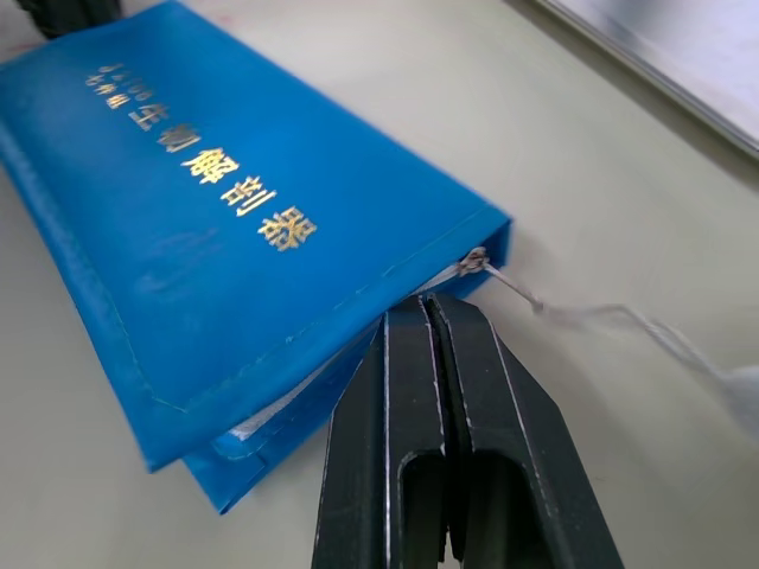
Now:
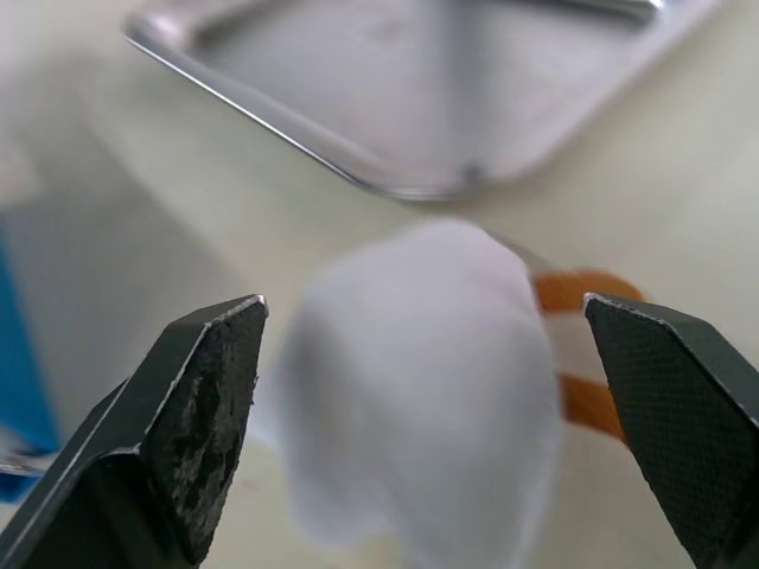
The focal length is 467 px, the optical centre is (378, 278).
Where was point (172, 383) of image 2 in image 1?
on the gripper
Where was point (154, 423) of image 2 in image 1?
on the gripper
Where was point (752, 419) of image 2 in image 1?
on the gripper
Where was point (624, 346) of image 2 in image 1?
on the gripper
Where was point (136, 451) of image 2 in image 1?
on the gripper
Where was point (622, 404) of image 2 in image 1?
on the gripper
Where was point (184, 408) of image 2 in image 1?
on the gripper
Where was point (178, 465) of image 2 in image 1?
on the gripper
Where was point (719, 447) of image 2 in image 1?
on the gripper
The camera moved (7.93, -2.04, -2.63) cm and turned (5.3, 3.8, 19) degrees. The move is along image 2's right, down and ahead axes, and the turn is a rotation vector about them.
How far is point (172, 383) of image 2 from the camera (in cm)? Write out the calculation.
Match in image 1: it moves with the camera, so can't triangulate
Depth ≈ 6.1 cm
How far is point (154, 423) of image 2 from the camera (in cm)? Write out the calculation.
Match in image 1: it moves with the camera, so can't triangulate
Depth ≈ 5.7 cm
